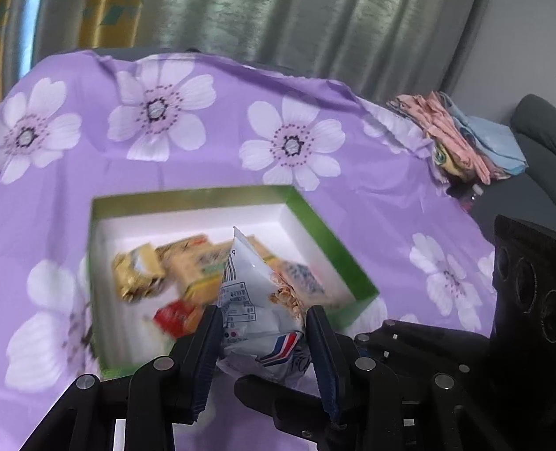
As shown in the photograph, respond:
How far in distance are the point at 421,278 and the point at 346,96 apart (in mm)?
427

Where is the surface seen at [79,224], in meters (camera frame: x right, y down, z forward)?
(-0.262, -0.005, 0.290)

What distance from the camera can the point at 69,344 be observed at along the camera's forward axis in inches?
7.02

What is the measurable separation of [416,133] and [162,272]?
2.366 ft

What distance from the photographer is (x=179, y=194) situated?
304 mm

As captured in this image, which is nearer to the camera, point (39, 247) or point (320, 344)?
point (320, 344)

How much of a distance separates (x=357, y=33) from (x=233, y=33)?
0.51 m

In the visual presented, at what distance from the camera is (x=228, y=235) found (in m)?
0.37

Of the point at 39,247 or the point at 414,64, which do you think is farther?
the point at 414,64

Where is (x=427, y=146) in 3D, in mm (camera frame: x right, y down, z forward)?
(430, -232, 673)

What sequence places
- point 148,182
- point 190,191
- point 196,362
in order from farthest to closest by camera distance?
point 148,182, point 190,191, point 196,362

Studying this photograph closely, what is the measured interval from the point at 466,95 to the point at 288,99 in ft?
3.94

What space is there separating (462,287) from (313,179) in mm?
400

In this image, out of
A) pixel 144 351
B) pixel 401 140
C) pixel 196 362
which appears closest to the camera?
pixel 196 362

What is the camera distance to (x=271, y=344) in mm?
105

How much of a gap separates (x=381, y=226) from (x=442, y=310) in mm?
203

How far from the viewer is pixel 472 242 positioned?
2.116 feet

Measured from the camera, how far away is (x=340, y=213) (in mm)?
492

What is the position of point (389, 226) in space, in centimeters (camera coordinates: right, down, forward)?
(22.5, 0.0, 51.7)

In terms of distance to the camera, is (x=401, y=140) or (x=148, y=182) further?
(x=401, y=140)

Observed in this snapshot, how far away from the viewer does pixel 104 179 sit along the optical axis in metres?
0.37

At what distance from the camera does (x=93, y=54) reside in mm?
372

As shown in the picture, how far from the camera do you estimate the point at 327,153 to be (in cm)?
60.2
